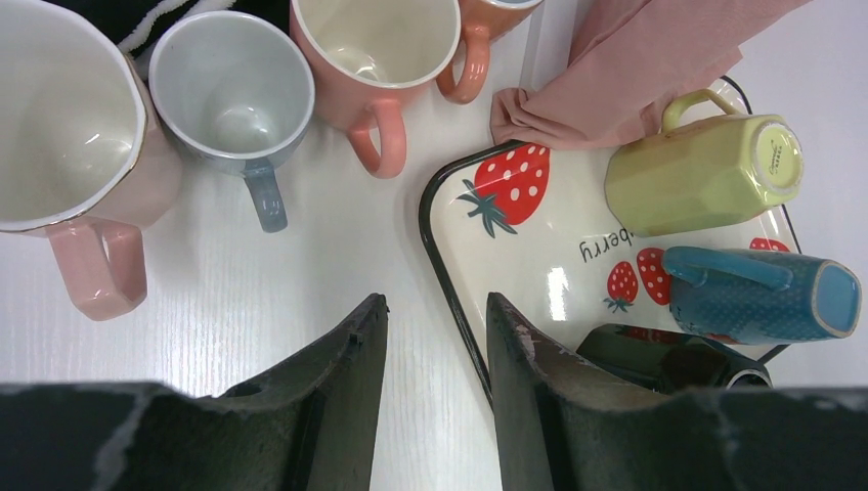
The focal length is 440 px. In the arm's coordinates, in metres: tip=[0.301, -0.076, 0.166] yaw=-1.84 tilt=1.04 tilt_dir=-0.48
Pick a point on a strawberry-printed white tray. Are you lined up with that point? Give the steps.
Strawberry-printed white tray: pixel (525, 239)
Going straight down, the gripper lands at: (361, 302)
Offset right in the picture ~ 0.124 m
Offset up in the picture ~ 0.046 m
Picture right, in the arm's axes = (cos(yaw), sin(yaw)) = (cos(-1.84), sin(-1.84)) = (-0.266, -0.964)
Picture up, in the arm's axes = (-sin(yaw), cos(yaw)) = (0.964, -0.266)
Move = offset right * picture right + offset up * picture up = 0.124 * (-0.266, -0.964) + 0.046 * (0.964, -0.266) = (0.011, -0.132) m
New position = tip + move = (0.301, -0.076) + (0.011, -0.132) = (0.312, -0.208) m
Length of the move = sqrt(0.011**2 + (-0.132)**2) = 0.132 m
Lined up (within 0.02 m)? 0.132 >= 0.02, so no
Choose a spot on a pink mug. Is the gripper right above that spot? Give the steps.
Pink mug: pixel (88, 158)
Going straight down, the gripper lands at: (361, 302)
Offset right in the picture ~ -0.156 m
Offset up in the picture ~ 0.081 m
Picture right, in the arm's axes = (cos(yaw), sin(yaw)) = (cos(-1.84), sin(-1.84)) = (-0.266, -0.964)
Picture up, in the arm's axes = (-sin(yaw), cos(yaw)) = (0.964, -0.266)
Move = offset right * picture right + offset up * picture up = -0.156 * (-0.266, -0.964) + 0.081 * (0.964, -0.266) = (0.120, 0.129) m
New position = tip + move = (0.301, -0.076) + (0.120, 0.129) = (0.421, 0.053) m
Length of the move = sqrt(0.120**2 + 0.129**2) = 0.176 m
Lined up (within 0.02 m)? 0.176 >= 0.02, so no
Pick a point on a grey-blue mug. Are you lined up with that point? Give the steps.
Grey-blue mug: pixel (754, 297)
Going straight down, the gripper lands at: (361, 302)
Offset right in the picture ~ 0.276 m
Offset up in the picture ~ 0.000 m
Picture right, in the arm's axes = (cos(yaw), sin(yaw)) = (cos(-1.84), sin(-1.84)) = (-0.266, -0.964)
Picture up, in the arm's axes = (-sin(yaw), cos(yaw)) = (0.964, -0.266)
Move = offset right * picture right + offset up * picture up = 0.276 * (-0.266, -0.964) + 0.000 * (0.964, -0.266) = (-0.073, -0.266) m
New position = tip + move = (0.301, -0.076) + (-0.073, -0.266) = (0.228, -0.342) m
Length of the move = sqrt((-0.073)**2 + (-0.266)**2) = 0.276 m
Lined up (within 0.02 m)? 0.276 >= 0.02, so no
